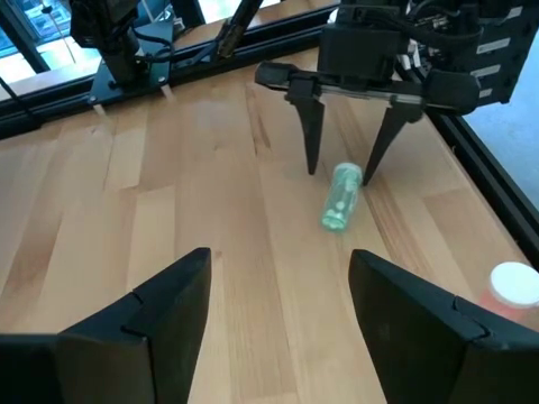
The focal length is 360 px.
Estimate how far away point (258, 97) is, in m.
0.481
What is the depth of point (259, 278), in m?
0.314
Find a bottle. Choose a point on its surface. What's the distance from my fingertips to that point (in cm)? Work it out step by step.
Where the fingertips would meet: pixel (283, 268), depth: about 11.0 cm
Bottle: pixel (341, 200), depth: about 32.5 cm
Forward = object depth - fingertip depth = 32.5 - 11.0 = 21.5 cm
Right of the fingertips: about 7.3 cm
Down from the fingertips: about -2.4 cm
Straight-line distance = sqrt(forward^2 + right^2 + down^2) = sqrt(21.5^2 + 7.3^2 + (-2.4)^2) = 22.8 cm
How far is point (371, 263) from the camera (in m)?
0.091
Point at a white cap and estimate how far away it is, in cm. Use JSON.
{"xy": [519, 290], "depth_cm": 20.3}
